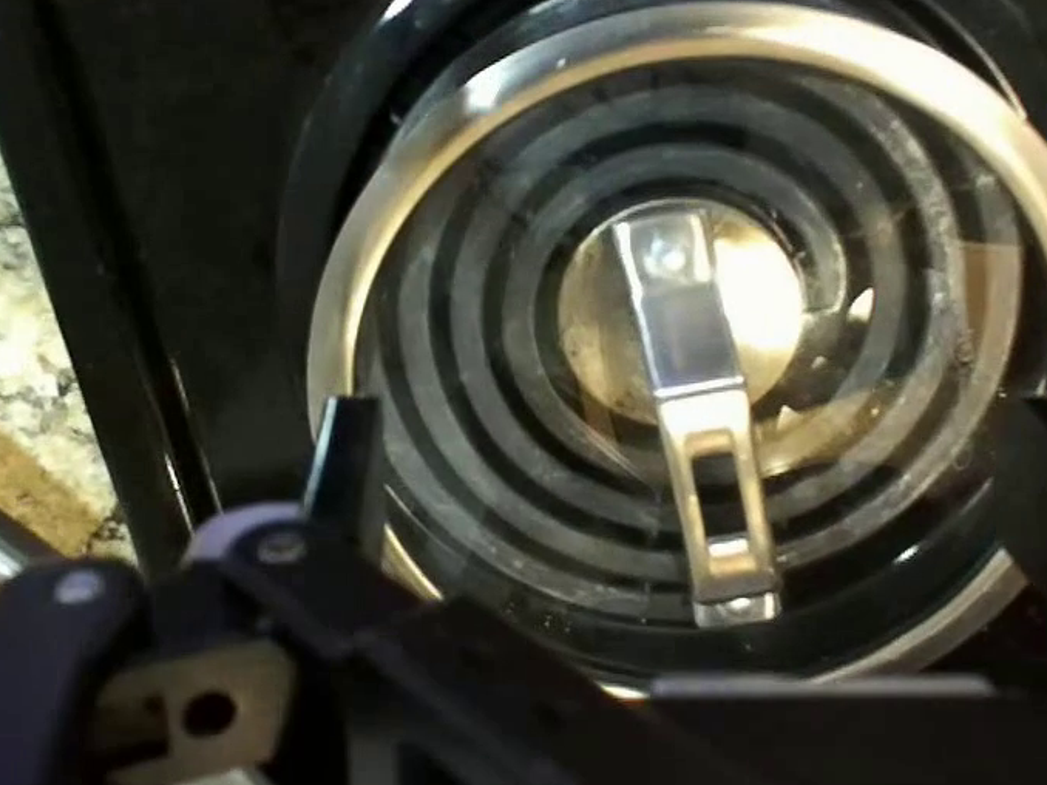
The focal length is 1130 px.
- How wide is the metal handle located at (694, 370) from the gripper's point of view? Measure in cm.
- roughly 1.8 cm
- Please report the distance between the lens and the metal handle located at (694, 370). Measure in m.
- It's about 0.227 m away.
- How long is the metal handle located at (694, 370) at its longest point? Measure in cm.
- That's around 9.2 cm.
